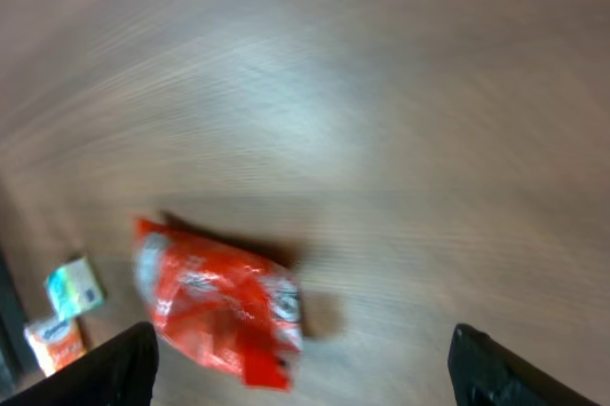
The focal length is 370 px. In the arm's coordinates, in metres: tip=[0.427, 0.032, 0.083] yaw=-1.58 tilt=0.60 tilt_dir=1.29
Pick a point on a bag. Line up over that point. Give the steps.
Bag: at (219, 292)
Going straight down, the gripper lands at: (417, 235)
Gap right in the image ≈ -0.107 m
Gap up in the image ≈ -0.051 m
Image right, in the arm's axes = (cos(yaw), sin(yaw)) = (cos(-1.58), sin(-1.58)) = (-0.009, -1.000)
Image up, in the arm's axes = (-sin(yaw), cos(yaw)) = (1.000, -0.009)
Move = gap right × image right + gap up × image up = -0.107 × (-0.009, -1.000) + (-0.051) × (1.000, -0.009) = (-0.050, 0.107) m
Target = tip + move = (0.427, 0.032) + (-0.050, 0.107) = (0.377, 0.139) m
Length of the move = √((-0.050)² + 0.107²) = 0.118 m
Lined up before moving (within 0.02 m)? 0.118 ≥ 0.02, so no
